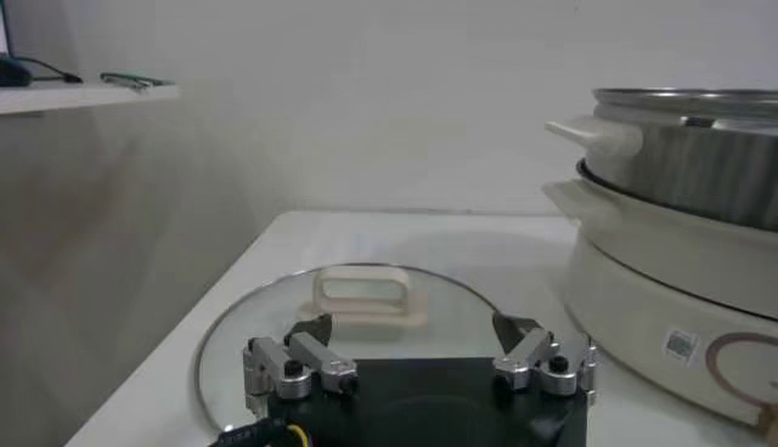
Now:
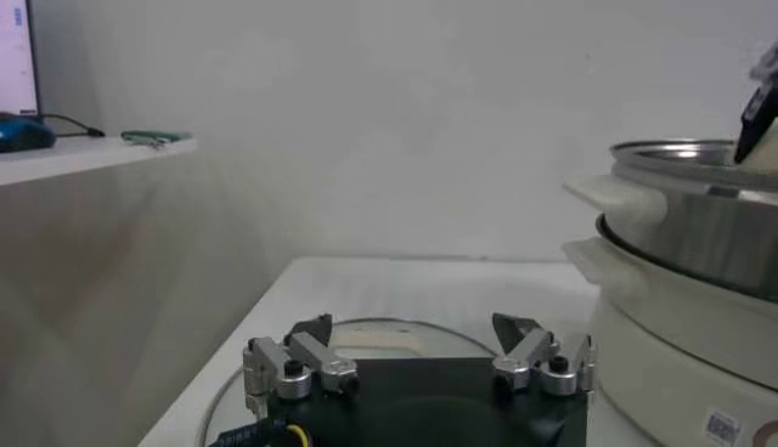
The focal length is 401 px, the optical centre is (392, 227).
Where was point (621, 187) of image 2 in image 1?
[600, 123]
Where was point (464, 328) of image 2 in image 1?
[450, 271]
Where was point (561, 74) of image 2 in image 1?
[550, 26]
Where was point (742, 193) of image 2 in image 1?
[717, 122]
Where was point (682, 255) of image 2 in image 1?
[655, 186]
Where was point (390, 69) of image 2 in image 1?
[378, 17]
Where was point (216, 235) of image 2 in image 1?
[202, 187]
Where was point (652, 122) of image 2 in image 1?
[637, 76]
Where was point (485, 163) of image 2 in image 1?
[472, 116]
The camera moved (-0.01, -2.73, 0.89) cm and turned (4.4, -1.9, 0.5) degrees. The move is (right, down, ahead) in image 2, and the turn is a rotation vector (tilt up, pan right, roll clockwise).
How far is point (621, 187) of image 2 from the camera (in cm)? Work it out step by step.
Same point in image 1: (600, 123)
Lens distortion: small
Without the rotation = (600, 123) rotated by (-4.4, 1.9, -0.5) degrees = (613, 152)
Parallax in y = 152 − 187 = -35 px
Pixels from centre = 152 − 227 = -75 px
Depth = (focal length × move down − pixels from centre × move ahead) ÷ parallax = (401 × (-2.73) − (-75) × 0.89) ÷ (-35) = (-1094.73 − (-66.75)) ÷ (-35) = -1027.98 ÷ (-35) = 29.4 cm
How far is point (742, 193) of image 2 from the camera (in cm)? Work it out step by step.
Same point in image 1: (717, 122)
Lens distortion: small
Without the rotation = (717, 122) rotated by (-4.4, 1.9, -0.5) degrees = (733, 149)
Parallax in y = 149 − 193 = -44 px
Pixels from centre = 149 − 227 = -78 px
Depth = (focal length × move down − pixels from centre × move ahead) ÷ parallax = (401 × (-2.73) − (-78) × 0.89) ÷ (-44) = (-1094.73 − (-69.42)) ÷ (-44) = -1025.31 ÷ (-44) = 23.3 cm
